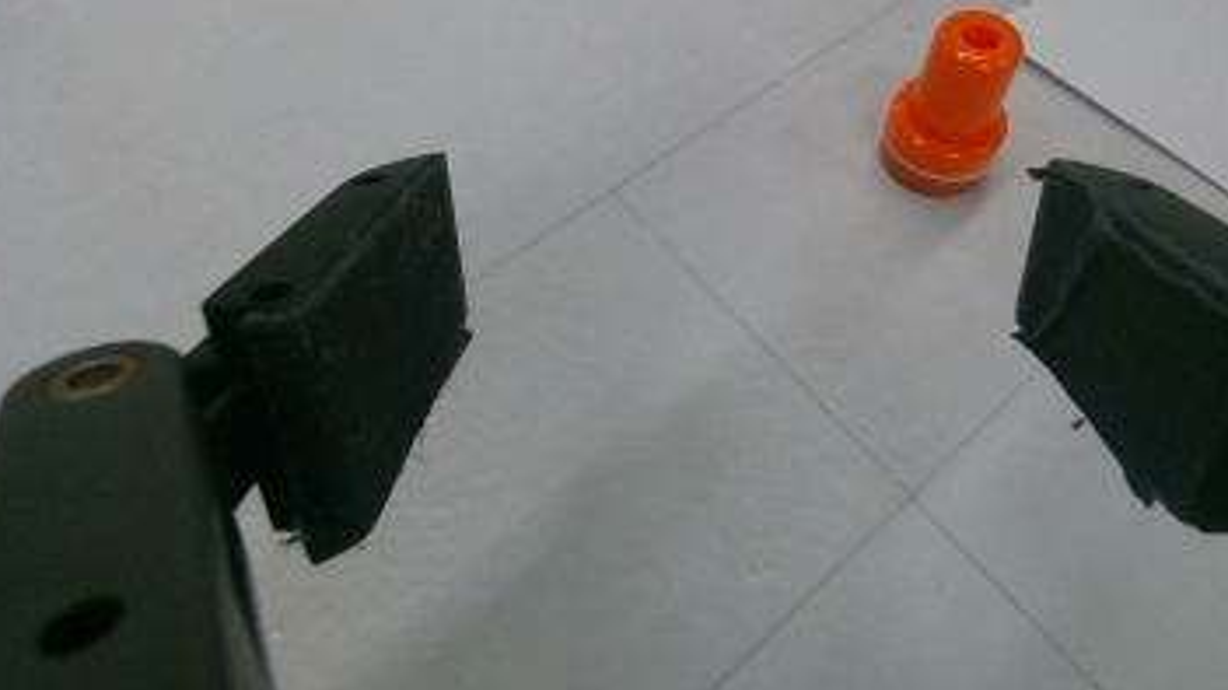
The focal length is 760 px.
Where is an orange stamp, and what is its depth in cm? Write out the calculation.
Location: (953, 103)
Edges: (913, 190), (1001, 14)
Size in the image = √((1001 − 913)² + (190 − 14)²) = 197 px
Real size ≈ 4.0 cm
Distance = focal length × real size / size in the image = 760 × 4.0 / 197 = 15.4 cm
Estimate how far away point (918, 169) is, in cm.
16.7
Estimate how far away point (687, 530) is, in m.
0.134
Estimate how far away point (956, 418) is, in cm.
14.4
